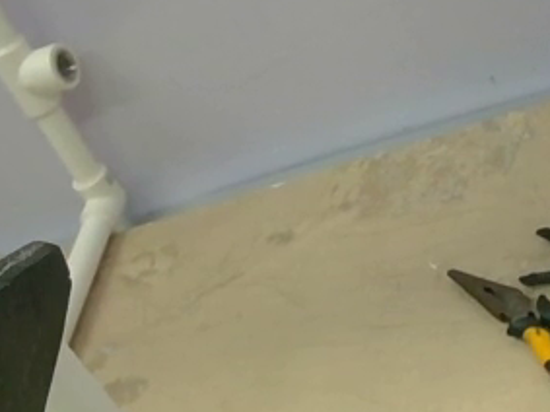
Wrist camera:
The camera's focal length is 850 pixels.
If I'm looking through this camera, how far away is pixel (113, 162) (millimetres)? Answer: 767 mm
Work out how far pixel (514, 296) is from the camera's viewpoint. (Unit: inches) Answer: 20.3 in
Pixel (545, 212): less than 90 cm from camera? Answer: yes
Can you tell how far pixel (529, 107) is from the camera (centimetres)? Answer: 65.7 cm
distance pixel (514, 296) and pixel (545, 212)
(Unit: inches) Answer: 3.2 in
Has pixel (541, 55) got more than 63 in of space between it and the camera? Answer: no
